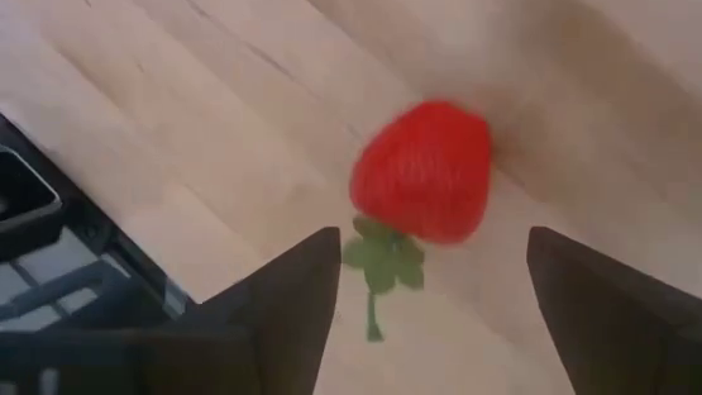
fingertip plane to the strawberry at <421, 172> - 7 mm
